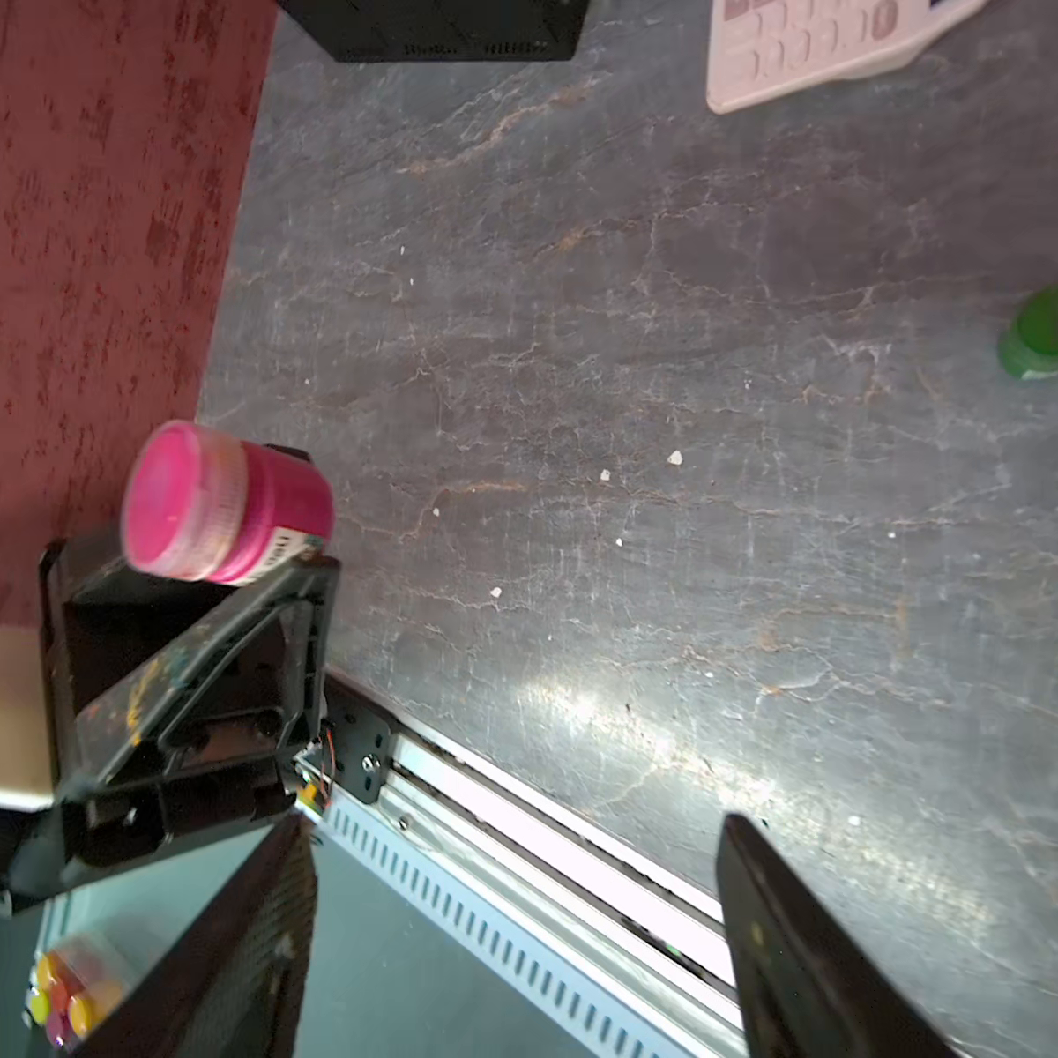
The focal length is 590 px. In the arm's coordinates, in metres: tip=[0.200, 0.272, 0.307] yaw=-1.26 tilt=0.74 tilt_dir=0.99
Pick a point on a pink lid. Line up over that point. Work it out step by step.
Pink lid: at (185, 494)
Going straight down, the gripper lands at: (771, 650)
Gap right in the picture: about -0.074 m
Gap up in the picture: about 0.057 m
Picture right, in the arm's axes = (cos(yaw), sin(yaw)) = (cos(-1.26), sin(-1.26)) = (0.306, -0.952)
Picture up, in the arm's axes = (-sin(yaw), cos(yaw)) = (0.952, 0.306)
Move = gap right * picture right + gap up * picture up = -0.074 * (0.306, -0.952) + 0.057 * (0.952, 0.306) = (0.032, 0.088) m
Goal = tip + move = (0.200, 0.272) + (0.032, 0.088) = (0.232, 0.360) m
Length of the move = sqrt(0.032^2 + 0.088^2) = 0.094 m
Lined up to begin with (within 0.02 m)? 0.094 >= 0.02, so no
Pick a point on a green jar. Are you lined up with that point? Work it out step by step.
Green jar: at (1054, 332)
Going straight down, the gripper lands at: (771, 650)
Gap right in the picture: about 0.127 m
Gap up in the picture: about 0.143 m
Picture right, in the arm's axes = (cos(yaw), sin(yaw)) = (cos(-1.26), sin(-1.26)) = (0.306, -0.952)
Picture up, in the arm's axes = (-sin(yaw), cos(yaw)) = (0.952, 0.306)
Move = gap right * picture right + gap up * picture up = 0.127 * (0.306, -0.952) + 0.143 * (0.952, 0.306) = (0.175, -0.077) m
Goal = tip + move = (0.200, 0.272) + (0.175, -0.077) = (0.375, 0.195) m
Length of the move = sqrt(0.175^2 + (-0.077)^2) = 0.191 m
Lined up (within 0.02 m)? 0.191 >= 0.02, so no
